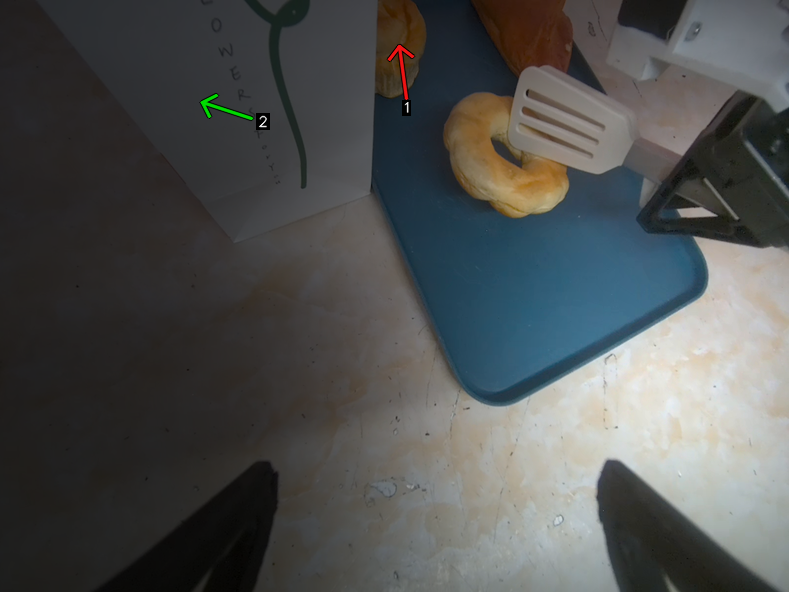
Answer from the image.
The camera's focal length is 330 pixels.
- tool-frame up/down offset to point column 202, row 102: 9.2 cm up
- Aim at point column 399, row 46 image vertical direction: up
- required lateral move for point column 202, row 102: left
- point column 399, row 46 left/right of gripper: left
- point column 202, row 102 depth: 14.6 cm
